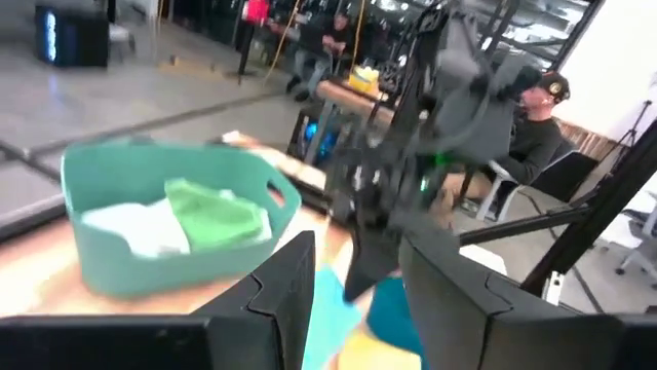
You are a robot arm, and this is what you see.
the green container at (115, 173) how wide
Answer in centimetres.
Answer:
26.9 centimetres
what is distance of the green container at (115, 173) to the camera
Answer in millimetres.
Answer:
459 millimetres
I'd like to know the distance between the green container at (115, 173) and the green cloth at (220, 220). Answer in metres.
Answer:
0.161 metres
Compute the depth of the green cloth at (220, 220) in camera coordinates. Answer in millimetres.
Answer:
460 millimetres
